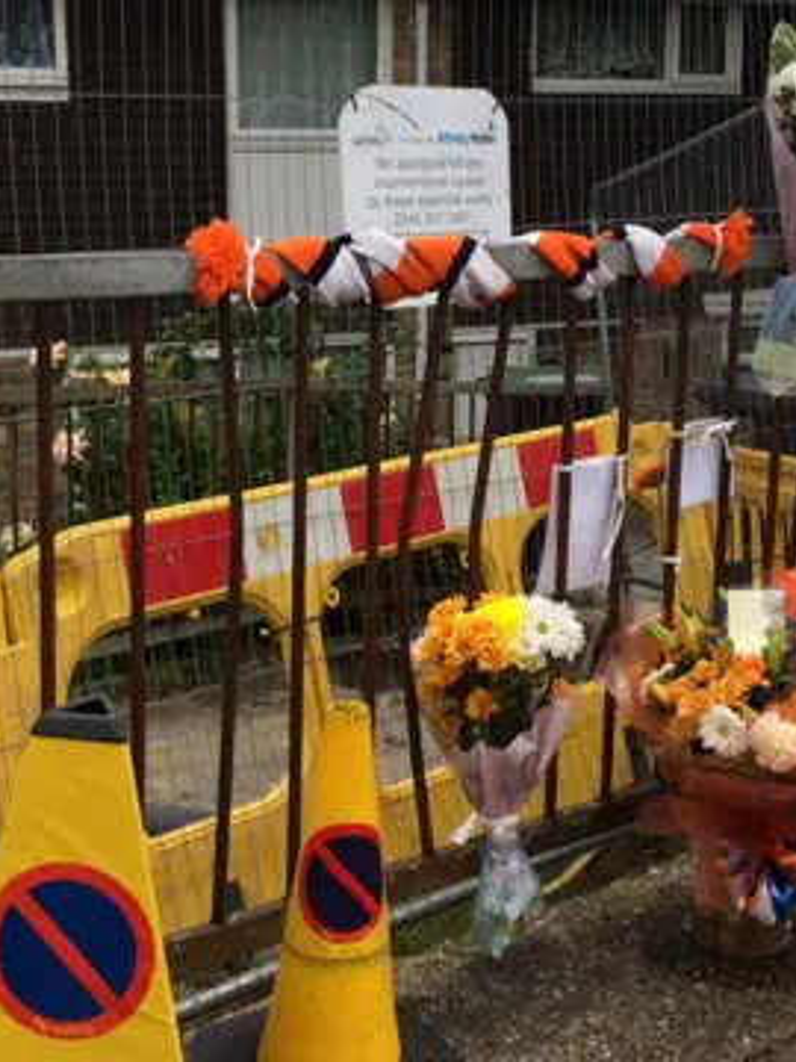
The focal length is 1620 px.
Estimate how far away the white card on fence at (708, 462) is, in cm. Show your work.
Edge pixels: (710, 418), (705, 503)
True size ≈ 18.1 cm
Size in the image = √((710 - 705)² + (503 - 418)²) = 85 px
Distance = focal length · true size / size in the image = 1620 · 18.1 / 85 = 345.0 cm
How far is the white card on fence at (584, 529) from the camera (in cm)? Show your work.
Edge pixels: (594, 456), (571, 594)
True size ≈ 28.0 cm
Size in the image = √((594 - 571)² + (594 - 456)²) = 140 px
Distance = focal length · true size / size in the image = 1620 · 28.0 / 140 = 324.0 cm
